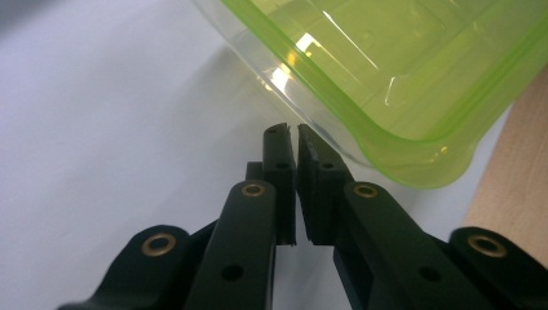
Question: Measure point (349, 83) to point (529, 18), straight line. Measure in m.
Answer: 0.139 m.

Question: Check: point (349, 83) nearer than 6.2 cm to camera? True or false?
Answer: False.

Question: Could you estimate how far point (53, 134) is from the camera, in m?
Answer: 0.109 m.

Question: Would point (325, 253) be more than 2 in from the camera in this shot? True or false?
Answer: True.

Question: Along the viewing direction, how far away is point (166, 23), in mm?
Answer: 135 mm.

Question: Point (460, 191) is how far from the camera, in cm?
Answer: 13.4 cm.

